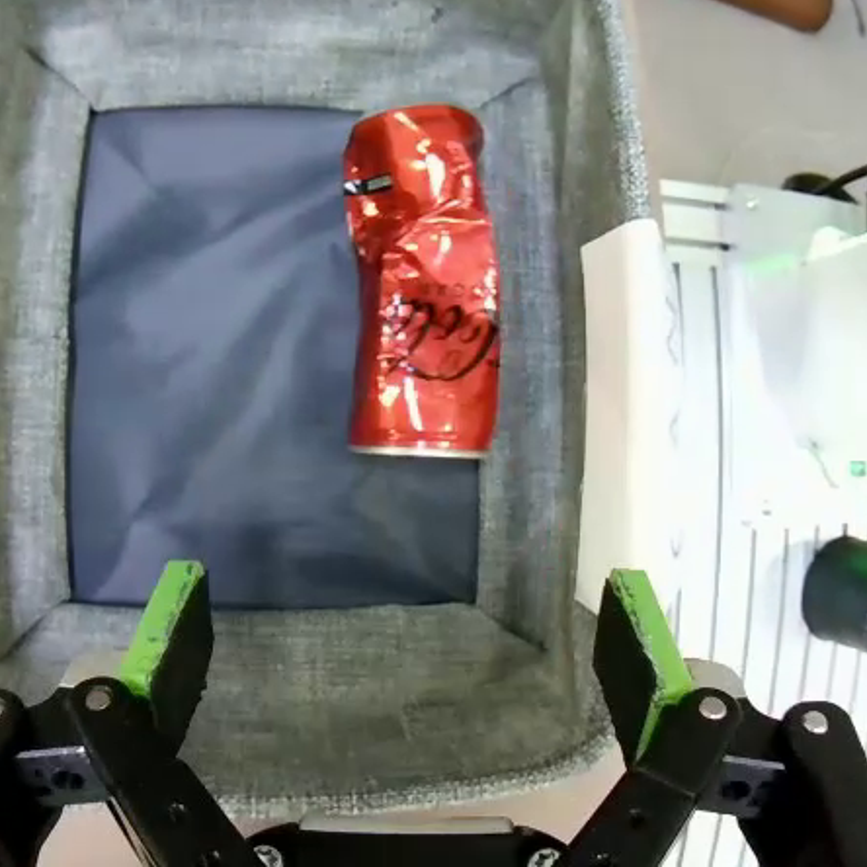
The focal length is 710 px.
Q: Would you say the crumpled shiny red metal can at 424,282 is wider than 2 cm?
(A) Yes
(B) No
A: A
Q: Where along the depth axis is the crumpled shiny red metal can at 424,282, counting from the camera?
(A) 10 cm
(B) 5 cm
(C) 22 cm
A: C
